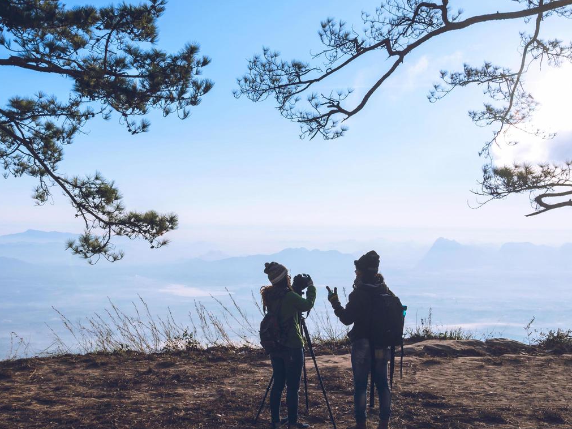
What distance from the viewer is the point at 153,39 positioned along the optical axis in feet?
36.3

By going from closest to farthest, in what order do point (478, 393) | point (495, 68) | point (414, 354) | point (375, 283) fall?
1. point (375, 283)
2. point (478, 393)
3. point (414, 354)
4. point (495, 68)

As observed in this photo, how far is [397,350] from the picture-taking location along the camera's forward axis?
983cm

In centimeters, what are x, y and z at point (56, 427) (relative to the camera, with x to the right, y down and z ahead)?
(-250, 232, 605)

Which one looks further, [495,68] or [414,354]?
[495,68]

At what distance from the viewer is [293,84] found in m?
10.9

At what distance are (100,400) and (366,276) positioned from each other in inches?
155

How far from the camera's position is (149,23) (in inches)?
424

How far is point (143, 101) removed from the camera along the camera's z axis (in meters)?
11.3

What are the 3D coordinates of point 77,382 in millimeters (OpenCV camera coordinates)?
(-3042, 2457, 8074)

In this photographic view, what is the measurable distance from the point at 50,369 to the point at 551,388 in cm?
774

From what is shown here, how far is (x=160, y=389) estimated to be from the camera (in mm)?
7704

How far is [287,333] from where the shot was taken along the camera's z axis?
18.5 ft

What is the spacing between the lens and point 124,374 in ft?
28.0

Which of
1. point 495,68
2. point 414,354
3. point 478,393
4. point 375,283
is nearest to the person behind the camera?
point 375,283

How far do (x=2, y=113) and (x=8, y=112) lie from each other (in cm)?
14

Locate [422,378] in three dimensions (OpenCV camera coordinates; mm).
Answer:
(2133, 2561, 8410)

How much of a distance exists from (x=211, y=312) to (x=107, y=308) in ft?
7.83

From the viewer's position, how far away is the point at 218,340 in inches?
438

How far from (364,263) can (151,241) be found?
724 centimetres

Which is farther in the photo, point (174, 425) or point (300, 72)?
point (300, 72)

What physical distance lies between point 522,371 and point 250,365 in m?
4.56

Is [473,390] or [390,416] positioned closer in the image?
[390,416]
